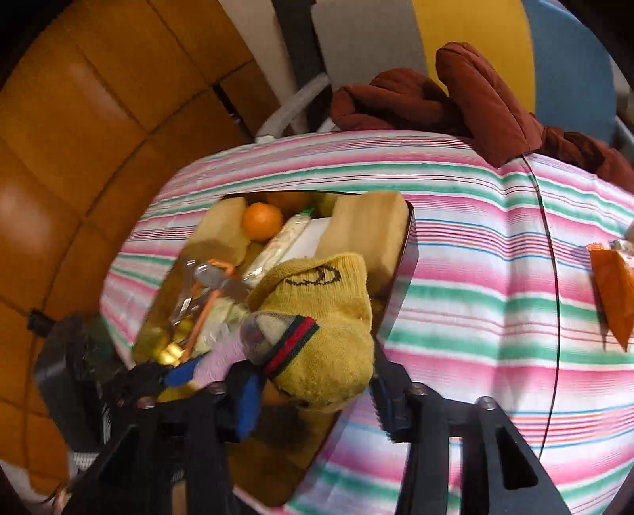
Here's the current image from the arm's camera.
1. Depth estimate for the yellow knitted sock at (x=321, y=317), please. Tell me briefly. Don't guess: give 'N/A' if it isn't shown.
Looks like 93 millimeters.
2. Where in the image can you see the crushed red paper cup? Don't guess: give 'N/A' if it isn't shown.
N/A
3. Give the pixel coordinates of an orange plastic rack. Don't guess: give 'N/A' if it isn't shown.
N/A
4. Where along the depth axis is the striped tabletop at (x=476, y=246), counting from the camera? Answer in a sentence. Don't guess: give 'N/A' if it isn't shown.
It's roughly 204 millimeters from the lens.
